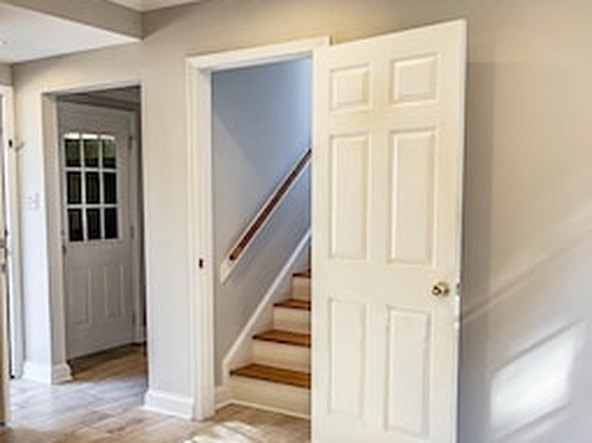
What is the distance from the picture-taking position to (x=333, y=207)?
306cm

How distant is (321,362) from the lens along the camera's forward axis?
3.15 meters

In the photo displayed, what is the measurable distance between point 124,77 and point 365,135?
1.64 m

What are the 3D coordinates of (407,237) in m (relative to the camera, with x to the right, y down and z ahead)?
(0.47, 0.07, 2.81)

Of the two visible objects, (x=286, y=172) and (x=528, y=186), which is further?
(x=286, y=172)

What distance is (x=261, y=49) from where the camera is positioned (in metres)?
3.33

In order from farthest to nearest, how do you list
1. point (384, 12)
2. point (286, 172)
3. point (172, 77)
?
point (286, 172)
point (172, 77)
point (384, 12)

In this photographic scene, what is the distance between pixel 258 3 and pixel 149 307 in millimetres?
1758

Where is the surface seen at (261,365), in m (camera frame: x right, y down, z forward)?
(-0.21, 0.89, 4.09)

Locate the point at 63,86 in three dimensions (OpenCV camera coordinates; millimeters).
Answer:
(-1412, -814, 4199)

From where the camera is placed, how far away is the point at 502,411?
274cm

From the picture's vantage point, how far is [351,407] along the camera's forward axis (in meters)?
3.04

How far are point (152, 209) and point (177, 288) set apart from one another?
0.47 m

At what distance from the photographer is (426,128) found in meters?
2.73

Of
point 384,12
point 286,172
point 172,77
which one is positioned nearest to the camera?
point 384,12

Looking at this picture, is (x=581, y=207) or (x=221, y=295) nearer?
(x=581, y=207)

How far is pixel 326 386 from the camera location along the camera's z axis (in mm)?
3131

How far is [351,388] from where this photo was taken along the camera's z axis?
3029 millimetres

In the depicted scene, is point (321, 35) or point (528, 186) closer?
point (528, 186)

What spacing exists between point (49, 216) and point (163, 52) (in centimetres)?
148

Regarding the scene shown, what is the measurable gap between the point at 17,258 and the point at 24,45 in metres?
1.46

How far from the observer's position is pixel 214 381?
3842mm

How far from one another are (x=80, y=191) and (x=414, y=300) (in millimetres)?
3065
